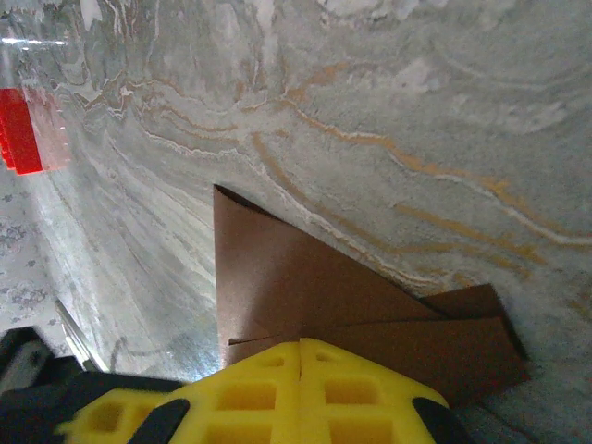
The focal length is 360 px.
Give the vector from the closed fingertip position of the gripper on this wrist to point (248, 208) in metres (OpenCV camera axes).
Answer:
(-0.014, -0.039, 0.001)

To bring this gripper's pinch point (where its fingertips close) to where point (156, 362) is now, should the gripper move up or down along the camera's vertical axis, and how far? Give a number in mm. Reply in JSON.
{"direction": "down", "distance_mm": 49}

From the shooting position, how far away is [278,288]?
9.5 cm

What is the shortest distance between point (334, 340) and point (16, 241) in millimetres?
696

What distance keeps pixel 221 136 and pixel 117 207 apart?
11.6cm

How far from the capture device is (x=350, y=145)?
0.07 m

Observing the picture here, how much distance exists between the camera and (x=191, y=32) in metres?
0.09

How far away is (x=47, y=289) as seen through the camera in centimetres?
63.5

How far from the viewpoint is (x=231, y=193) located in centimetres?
10.0

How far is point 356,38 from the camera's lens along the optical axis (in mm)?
58

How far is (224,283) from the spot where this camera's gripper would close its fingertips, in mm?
37

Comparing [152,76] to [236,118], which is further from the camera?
[152,76]

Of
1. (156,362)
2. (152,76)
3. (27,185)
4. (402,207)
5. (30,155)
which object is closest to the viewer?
(402,207)

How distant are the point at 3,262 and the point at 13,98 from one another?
424mm

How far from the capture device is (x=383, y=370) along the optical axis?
7.4 centimetres

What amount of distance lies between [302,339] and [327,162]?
0.05 meters

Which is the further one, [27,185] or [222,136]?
[27,185]

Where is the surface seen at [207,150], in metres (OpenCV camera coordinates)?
(-0.025, -0.020, 0.102)

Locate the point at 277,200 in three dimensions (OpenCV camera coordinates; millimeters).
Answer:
(-5, -5, 85)

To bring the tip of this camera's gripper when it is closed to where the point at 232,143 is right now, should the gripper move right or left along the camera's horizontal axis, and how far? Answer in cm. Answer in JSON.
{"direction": "left", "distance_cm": 1.8}

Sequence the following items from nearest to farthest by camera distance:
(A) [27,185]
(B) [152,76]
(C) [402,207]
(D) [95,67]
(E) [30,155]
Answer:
(C) [402,207], (B) [152,76], (D) [95,67], (E) [30,155], (A) [27,185]

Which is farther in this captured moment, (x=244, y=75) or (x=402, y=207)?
(x=244, y=75)

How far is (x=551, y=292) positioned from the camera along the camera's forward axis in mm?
48

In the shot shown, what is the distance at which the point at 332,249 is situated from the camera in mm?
76

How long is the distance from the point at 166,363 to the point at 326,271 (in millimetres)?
162

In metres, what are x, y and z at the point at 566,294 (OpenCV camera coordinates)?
(0.035, 0.009, 0.047)

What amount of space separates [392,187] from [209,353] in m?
0.12
